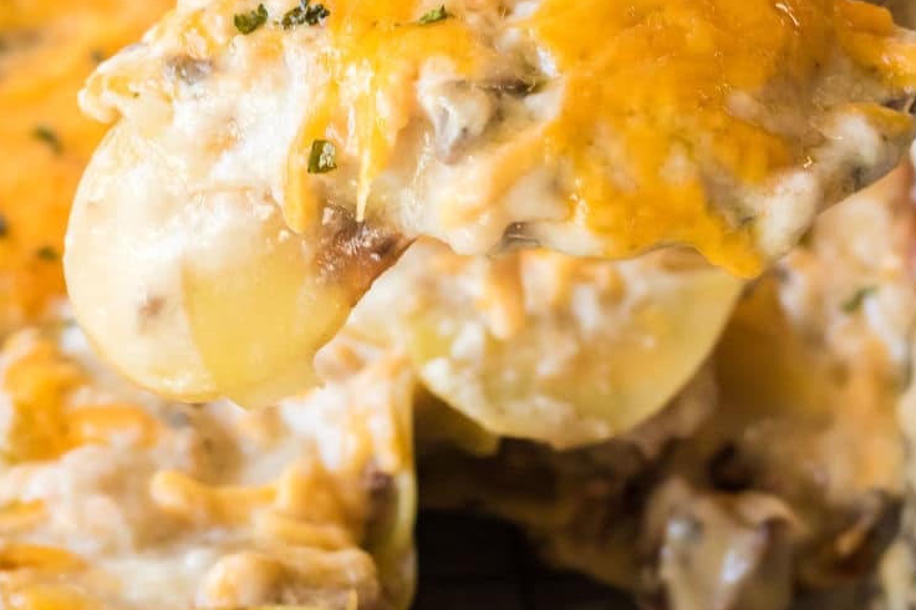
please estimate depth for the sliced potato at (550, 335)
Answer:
478 mm
